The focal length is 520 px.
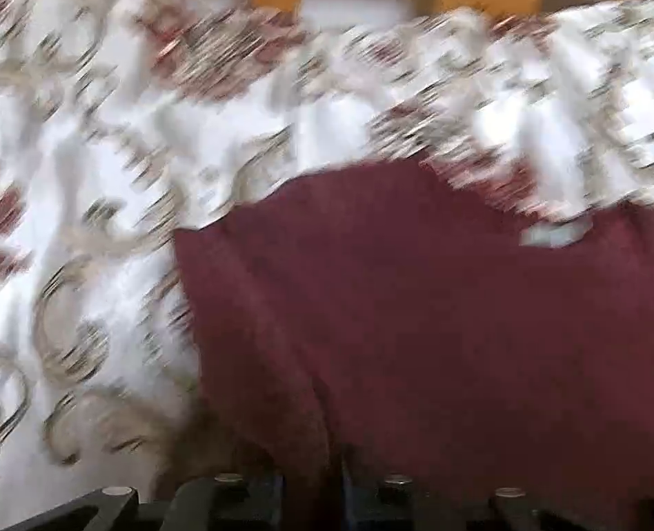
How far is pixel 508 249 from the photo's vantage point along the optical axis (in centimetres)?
29.7

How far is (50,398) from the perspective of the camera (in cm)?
21.8

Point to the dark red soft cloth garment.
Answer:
(479, 328)

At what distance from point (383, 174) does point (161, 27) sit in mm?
239

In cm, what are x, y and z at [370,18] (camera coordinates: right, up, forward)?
(4.6, 26.0, 49.6)

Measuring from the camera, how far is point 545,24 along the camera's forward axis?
1.461ft

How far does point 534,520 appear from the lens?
0.259 ft

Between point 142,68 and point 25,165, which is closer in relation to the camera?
point 25,165

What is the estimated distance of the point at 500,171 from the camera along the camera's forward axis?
334 millimetres

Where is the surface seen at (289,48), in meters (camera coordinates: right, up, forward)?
(-0.031, 0.187, 0.414)

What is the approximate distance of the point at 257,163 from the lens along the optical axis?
33.5cm

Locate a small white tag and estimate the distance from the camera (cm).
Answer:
[555,234], 31.7 cm

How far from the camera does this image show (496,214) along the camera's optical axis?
31.6cm

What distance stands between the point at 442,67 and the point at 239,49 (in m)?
0.174

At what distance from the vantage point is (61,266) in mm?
264

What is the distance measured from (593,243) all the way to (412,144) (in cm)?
13.9

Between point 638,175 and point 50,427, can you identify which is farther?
point 638,175

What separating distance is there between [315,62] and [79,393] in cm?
31.1

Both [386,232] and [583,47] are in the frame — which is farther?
[583,47]
